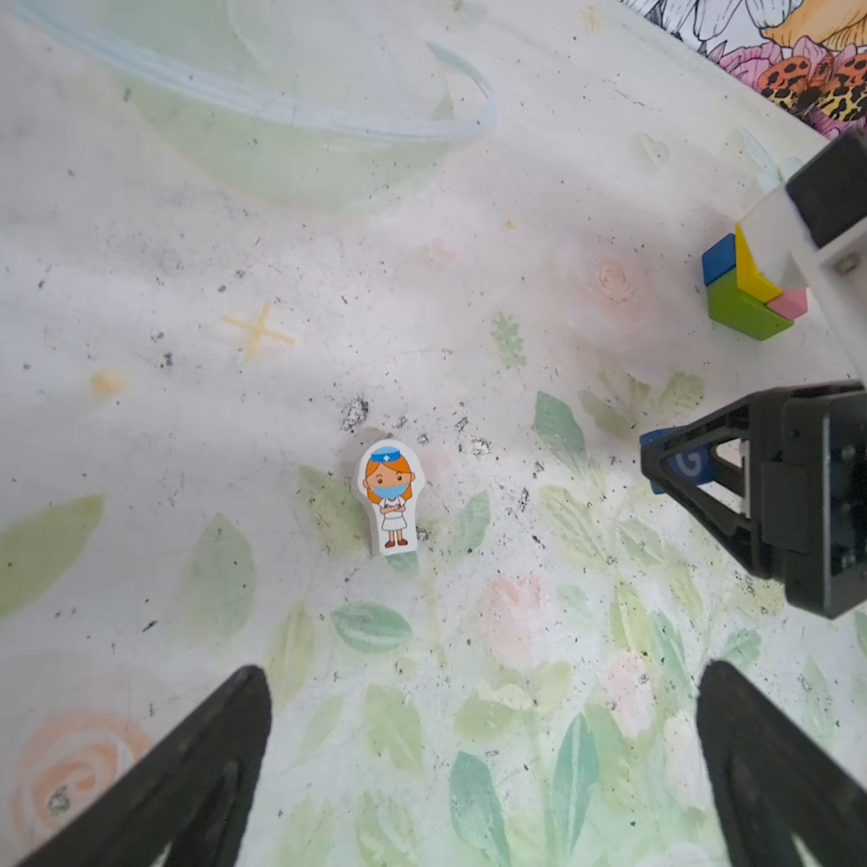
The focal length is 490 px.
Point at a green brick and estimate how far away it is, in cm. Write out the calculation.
Position in the image: (733, 308)
Endpoints: (711, 285), (770, 336)
Size in pixels = sqrt((770 - 711)**2 + (336 - 285)**2) = 78 px
Real size ~ 6.5 cm
Depth = focal length * real size / size in pixels = 490 * 6.5 / 78 = 40.8 cm
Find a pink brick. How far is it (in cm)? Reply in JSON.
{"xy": [791, 305], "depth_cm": 37.3}
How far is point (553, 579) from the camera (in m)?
0.27
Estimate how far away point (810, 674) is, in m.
0.33
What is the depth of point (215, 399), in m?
0.22
